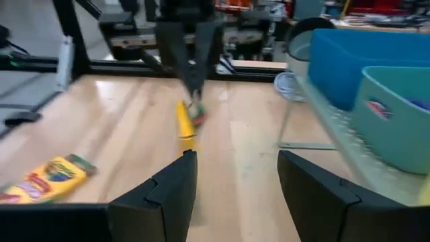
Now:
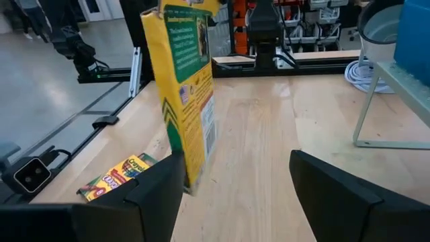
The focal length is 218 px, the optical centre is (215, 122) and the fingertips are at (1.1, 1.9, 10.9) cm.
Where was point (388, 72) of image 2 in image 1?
[302, 86]
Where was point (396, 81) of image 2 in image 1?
[307, 93]
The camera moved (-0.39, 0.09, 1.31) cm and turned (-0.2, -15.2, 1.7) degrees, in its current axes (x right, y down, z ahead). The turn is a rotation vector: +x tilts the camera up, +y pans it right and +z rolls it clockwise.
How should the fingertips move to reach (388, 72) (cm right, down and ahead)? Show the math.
Same point in image 1: (302, 86)
Lens distortion: small, but the shift is too small to rely on once the turn is undone
Estimated depth ≈ 26.1 cm
Right of the camera ≈ 20.9 cm
Down from the camera ≈ -6.0 cm
Offset = (right, down, depth) - fingertips = (20.9, -6.0, 26.1) - (1.1, 1.9, 10.9) = (19.8, -7.9, 15.2) cm
Would closing now pinch that exact spot? no
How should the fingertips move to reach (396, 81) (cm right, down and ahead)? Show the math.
Same point in image 1: (307, 93)
Lens distortion: small, but the shift is too small to rely on once the turn is undone
Estimated depth ≈ 24.2 cm
Right of the camera ≈ 20.4 cm
Down from the camera ≈ -4.6 cm
Offset = (right, down, depth) - fingertips = (20.4, -4.6, 24.2) - (1.1, 1.9, 10.9) = (19.3, -6.5, 13.3) cm
Would closing now pinch that exact spot? no
